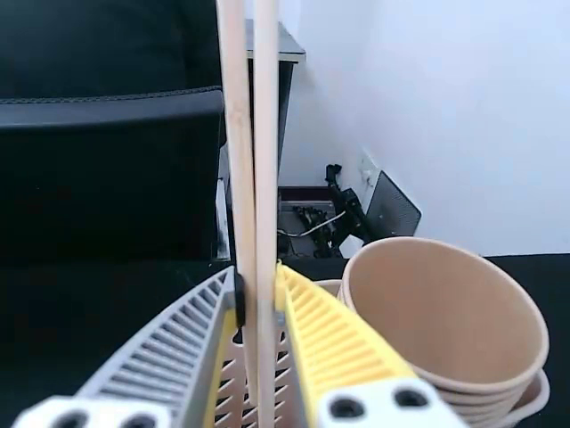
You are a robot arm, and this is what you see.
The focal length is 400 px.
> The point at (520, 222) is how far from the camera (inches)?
37.2
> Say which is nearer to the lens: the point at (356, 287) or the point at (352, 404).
point at (352, 404)
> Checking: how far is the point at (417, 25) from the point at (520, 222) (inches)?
29.4
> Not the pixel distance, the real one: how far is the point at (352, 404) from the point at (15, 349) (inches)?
13.1
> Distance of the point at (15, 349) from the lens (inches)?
12.4
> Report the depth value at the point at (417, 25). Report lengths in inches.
52.4
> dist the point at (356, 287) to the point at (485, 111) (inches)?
40.9
